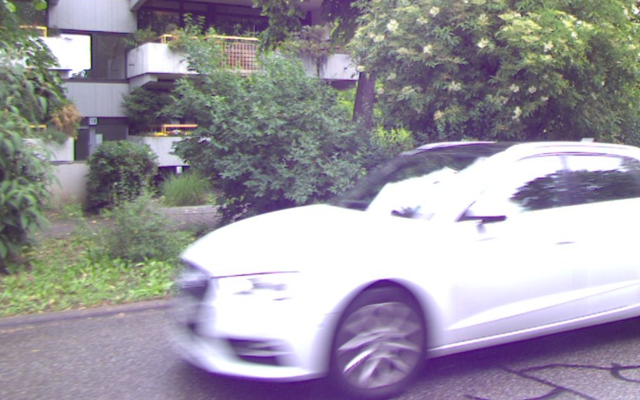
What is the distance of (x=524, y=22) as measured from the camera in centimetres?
761

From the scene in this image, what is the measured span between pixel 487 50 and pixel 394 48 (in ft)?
4.01

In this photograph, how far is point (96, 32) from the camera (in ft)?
82.2

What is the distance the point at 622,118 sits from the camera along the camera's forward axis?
33.8 feet

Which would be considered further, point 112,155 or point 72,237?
point 112,155

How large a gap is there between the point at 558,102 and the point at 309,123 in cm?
323

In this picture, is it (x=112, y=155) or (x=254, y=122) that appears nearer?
(x=254, y=122)

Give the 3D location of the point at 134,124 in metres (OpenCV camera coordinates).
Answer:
(-6.22, -2.51, 24.08)

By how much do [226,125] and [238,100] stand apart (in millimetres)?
1413

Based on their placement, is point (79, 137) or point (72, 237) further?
point (79, 137)

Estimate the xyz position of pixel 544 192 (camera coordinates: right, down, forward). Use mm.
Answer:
(1511, -40, 4572)

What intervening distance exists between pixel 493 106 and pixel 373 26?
6.51 feet

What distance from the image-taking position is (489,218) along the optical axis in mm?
4331

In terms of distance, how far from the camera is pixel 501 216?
434cm

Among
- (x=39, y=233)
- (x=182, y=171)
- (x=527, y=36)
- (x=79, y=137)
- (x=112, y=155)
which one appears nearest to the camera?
(x=527, y=36)

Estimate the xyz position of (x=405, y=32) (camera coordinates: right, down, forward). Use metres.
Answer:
(1.06, -1.98, 8.31)

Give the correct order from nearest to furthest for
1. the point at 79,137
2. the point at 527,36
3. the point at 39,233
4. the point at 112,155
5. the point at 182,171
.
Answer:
1. the point at 527,36
2. the point at 39,233
3. the point at 112,155
4. the point at 182,171
5. the point at 79,137

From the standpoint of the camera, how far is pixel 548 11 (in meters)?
8.03

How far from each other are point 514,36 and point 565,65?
107 cm

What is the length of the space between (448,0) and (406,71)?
3.71 ft

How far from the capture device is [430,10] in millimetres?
8319

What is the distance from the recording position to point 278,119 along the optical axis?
919 centimetres

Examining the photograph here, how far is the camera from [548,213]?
14.8 feet
